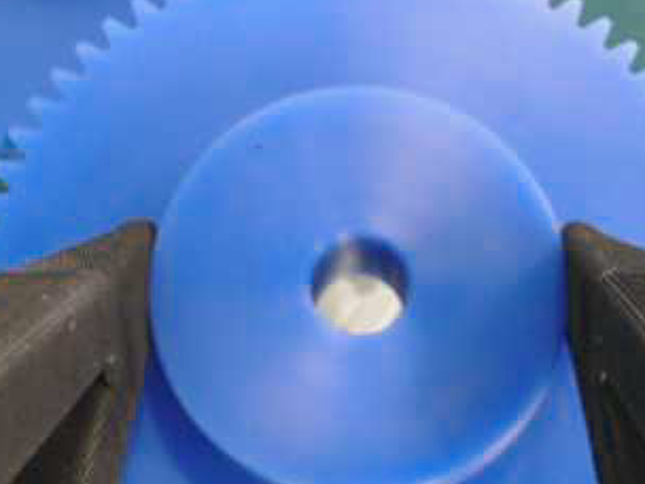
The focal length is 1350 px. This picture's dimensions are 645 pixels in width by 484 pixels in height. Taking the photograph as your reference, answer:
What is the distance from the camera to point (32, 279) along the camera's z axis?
135mm

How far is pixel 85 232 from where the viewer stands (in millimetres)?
171

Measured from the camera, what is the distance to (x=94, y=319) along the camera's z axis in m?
0.133

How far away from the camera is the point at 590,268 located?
0.143 metres

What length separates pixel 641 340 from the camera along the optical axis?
0.121 metres

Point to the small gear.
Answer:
(357, 132)

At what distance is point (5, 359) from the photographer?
0.364 ft

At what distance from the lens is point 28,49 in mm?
192

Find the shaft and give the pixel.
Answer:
(357,291)
